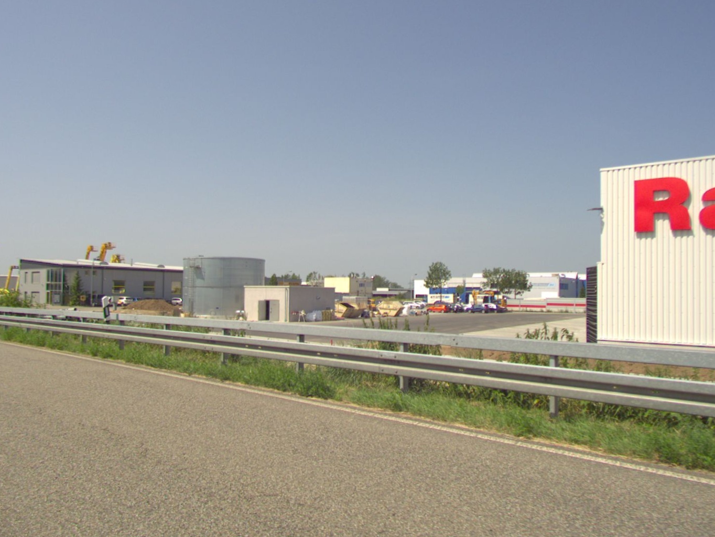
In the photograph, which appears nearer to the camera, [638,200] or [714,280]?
[714,280]

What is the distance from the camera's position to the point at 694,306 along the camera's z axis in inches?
861

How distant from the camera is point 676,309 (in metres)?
22.2

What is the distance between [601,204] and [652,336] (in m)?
5.83

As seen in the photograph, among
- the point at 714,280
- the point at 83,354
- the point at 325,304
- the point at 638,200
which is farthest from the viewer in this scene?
the point at 325,304

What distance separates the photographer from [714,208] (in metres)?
21.6

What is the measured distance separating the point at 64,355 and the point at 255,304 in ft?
161

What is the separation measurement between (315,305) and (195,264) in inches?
624

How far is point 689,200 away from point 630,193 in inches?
83.8

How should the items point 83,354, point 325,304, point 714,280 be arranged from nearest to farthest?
1. point 83,354
2. point 714,280
3. point 325,304

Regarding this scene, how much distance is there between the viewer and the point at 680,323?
22.1 meters

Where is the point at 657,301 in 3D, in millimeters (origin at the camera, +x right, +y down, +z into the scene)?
(12438, 1353, 22603)

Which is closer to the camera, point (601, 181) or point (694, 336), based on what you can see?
point (694, 336)

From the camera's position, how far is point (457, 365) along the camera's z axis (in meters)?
13.4

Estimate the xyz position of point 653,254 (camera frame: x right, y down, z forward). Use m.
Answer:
(12.34, -0.53, 22.77)

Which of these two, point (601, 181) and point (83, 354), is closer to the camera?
point (83, 354)

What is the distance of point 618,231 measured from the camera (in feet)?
77.2

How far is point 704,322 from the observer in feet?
71.1

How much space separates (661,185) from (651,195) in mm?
522

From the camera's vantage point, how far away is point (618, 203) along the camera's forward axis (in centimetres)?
2360

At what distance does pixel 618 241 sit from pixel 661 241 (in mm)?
1586

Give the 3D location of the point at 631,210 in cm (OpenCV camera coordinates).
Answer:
(1168, -242, 2328)

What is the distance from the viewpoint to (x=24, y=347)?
1313 cm
